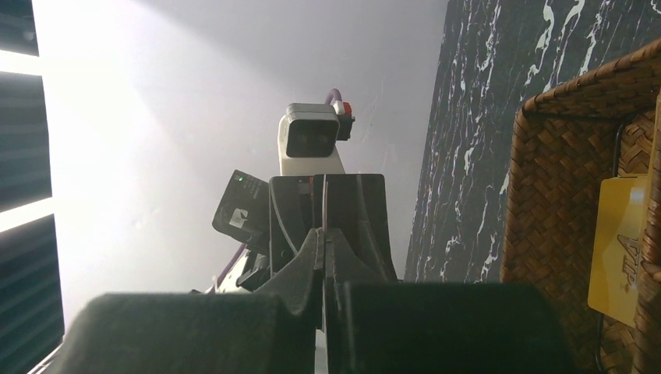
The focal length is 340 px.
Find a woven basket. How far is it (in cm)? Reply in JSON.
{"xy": [570, 118], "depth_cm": 23.5}
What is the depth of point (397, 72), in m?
0.782
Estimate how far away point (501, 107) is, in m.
0.425
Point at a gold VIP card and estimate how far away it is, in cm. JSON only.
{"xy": [623, 194], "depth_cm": 20.5}
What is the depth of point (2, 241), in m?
1.925
